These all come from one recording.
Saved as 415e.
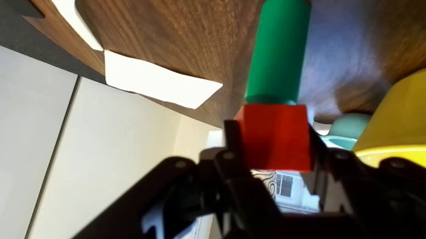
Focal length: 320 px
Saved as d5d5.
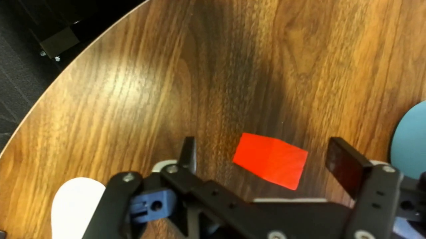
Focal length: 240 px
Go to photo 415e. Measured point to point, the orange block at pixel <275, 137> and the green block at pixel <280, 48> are 5.5 centimeters apart.
